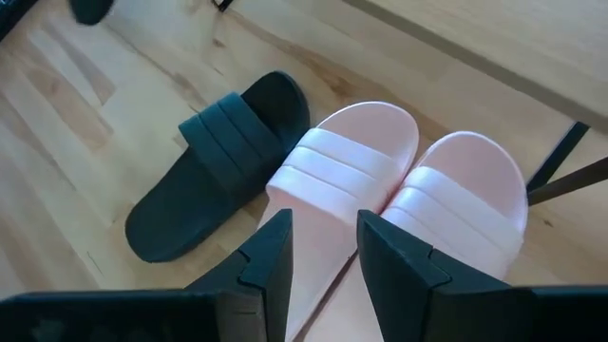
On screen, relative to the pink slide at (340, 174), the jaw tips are lower.
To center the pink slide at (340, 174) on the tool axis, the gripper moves 2.0 centimetres right and 3.7 centimetres down.
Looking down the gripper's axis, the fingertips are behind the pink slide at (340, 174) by 14.3 centimetres.
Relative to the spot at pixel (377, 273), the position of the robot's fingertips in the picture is higher.
